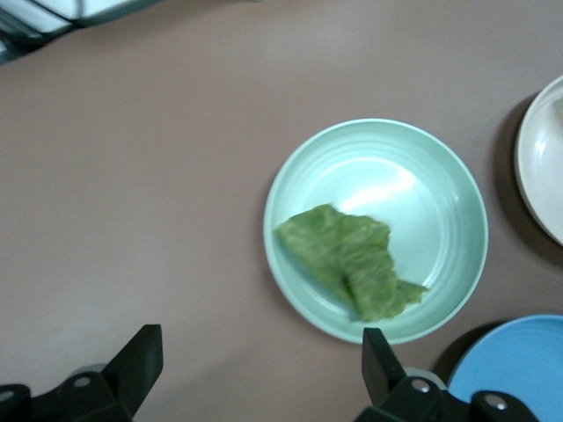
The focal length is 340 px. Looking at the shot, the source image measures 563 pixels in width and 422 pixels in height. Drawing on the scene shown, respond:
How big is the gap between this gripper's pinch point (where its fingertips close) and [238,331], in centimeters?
14.9

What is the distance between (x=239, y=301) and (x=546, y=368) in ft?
0.933

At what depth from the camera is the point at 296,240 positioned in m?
0.292

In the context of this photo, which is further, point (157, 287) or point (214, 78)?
point (214, 78)

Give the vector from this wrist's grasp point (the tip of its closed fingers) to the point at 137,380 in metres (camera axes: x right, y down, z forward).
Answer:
(-0.045, 0.000, -0.037)

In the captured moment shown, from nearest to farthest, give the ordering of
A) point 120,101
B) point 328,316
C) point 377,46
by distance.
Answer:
point 328,316 → point 120,101 → point 377,46

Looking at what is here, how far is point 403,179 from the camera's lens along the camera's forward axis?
1.071 ft

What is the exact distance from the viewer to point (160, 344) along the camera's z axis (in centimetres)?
15.3

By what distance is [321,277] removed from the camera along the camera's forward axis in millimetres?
295

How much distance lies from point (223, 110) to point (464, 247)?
10.30 inches

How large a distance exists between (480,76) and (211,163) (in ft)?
0.950

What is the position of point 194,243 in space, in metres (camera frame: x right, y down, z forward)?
(-0.082, 0.027, 0.312)

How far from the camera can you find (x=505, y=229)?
333 mm

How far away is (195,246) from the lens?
0.312 m

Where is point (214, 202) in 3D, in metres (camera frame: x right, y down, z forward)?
(-0.065, -0.011, 0.318)

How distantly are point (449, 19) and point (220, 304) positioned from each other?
1.221 feet

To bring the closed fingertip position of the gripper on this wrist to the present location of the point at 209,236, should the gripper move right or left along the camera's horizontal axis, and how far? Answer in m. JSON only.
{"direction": "left", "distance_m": 0.058}

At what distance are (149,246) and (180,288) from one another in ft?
0.158

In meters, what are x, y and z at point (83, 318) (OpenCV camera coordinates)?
(-0.178, 0.092, 0.298)

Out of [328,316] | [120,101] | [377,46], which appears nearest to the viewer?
[328,316]

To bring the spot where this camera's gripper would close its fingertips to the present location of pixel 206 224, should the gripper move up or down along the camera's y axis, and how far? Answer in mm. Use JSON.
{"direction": "up", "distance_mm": 53}

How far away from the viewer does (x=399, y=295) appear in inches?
11.71

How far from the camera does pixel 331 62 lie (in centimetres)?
34.2

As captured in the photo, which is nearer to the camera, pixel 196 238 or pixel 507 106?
pixel 196 238

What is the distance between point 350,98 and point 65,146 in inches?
10.91

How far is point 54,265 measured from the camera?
0.303m
